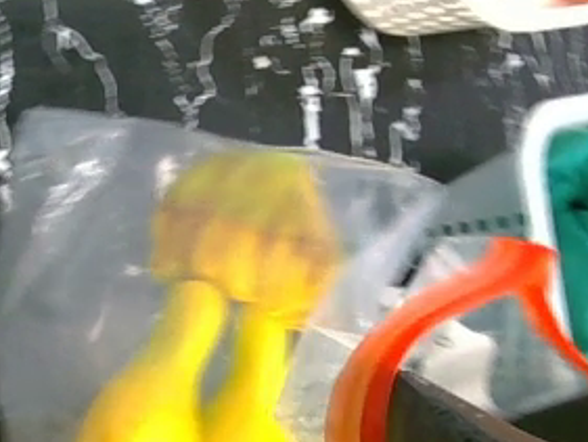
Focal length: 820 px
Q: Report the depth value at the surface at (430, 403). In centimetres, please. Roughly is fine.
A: 13 cm
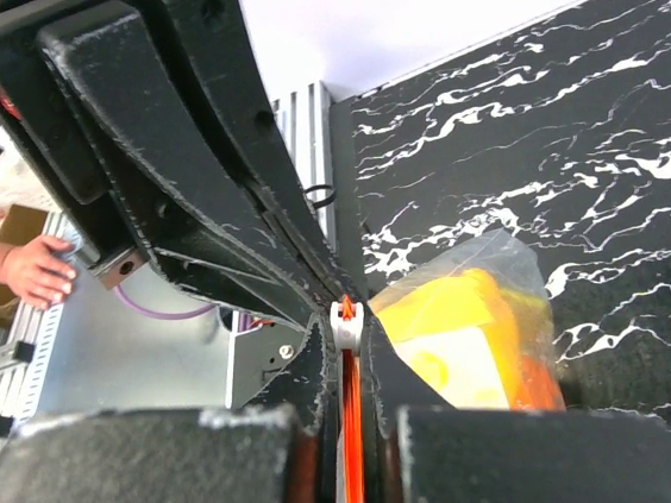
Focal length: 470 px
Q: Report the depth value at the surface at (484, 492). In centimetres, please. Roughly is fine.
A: 3 cm
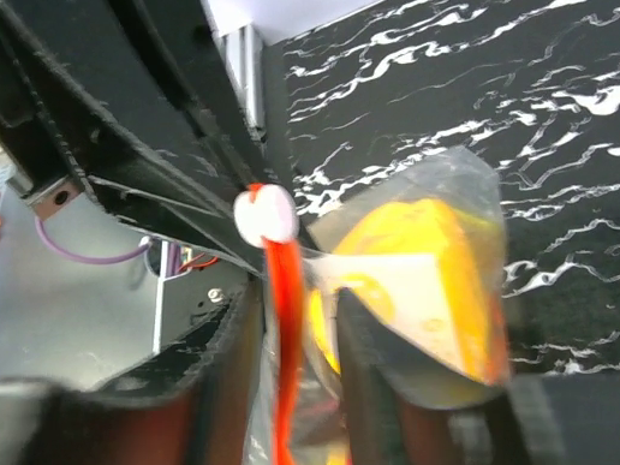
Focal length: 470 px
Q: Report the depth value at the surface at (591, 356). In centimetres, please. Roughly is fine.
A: 32 cm
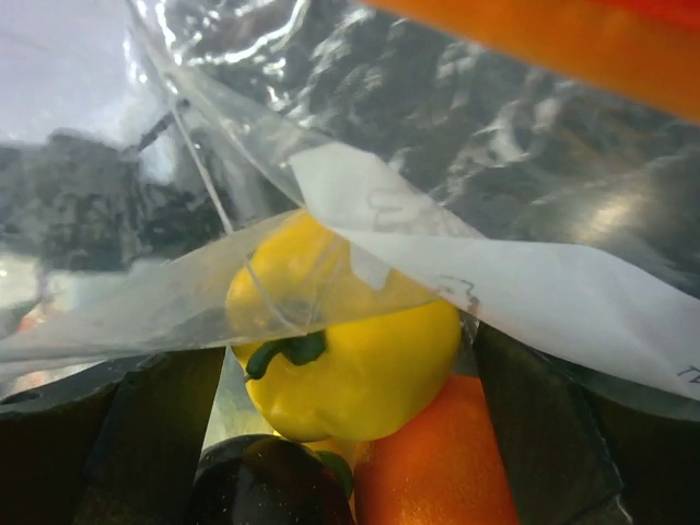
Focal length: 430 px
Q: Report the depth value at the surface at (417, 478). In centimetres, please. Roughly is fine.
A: 11 cm
